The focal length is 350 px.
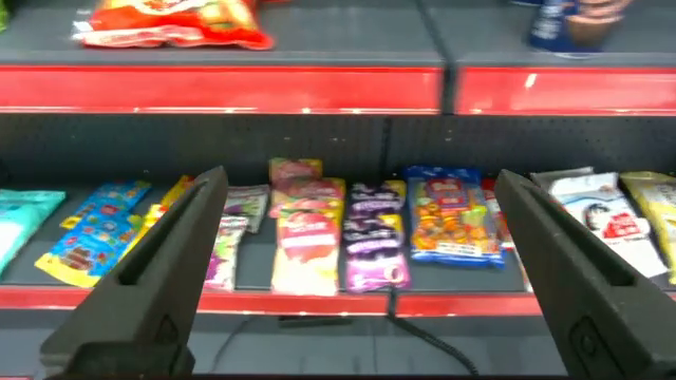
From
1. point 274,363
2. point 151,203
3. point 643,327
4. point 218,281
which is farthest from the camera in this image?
point 274,363

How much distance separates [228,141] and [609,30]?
25.54 inches

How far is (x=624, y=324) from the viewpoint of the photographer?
68 mm

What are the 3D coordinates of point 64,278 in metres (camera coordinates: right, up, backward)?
(-0.483, -0.144, -0.622)

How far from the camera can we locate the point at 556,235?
0.092m

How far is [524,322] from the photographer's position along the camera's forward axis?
975 millimetres

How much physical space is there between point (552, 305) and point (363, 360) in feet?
2.952

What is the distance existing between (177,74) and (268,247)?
0.422m

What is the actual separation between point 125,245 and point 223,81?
1.680 ft

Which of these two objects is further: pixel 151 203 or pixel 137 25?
pixel 151 203

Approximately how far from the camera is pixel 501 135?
0.719 meters

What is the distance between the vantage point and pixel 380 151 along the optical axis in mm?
748

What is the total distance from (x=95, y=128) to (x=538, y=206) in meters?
0.859

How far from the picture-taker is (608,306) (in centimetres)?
7.2

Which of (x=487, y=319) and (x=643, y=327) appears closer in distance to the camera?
(x=643, y=327)

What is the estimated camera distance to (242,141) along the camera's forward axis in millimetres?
745

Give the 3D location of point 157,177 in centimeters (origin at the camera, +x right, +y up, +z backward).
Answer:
(-41.2, 4.5, -80.6)

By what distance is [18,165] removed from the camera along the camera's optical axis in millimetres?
803

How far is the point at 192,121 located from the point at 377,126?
37.8 cm

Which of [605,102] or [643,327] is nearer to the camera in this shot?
[643,327]

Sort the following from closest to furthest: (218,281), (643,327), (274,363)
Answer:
(643,327) < (218,281) < (274,363)

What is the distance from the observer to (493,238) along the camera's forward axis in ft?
2.143

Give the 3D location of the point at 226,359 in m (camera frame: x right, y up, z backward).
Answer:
(-0.280, -0.416, -0.893)
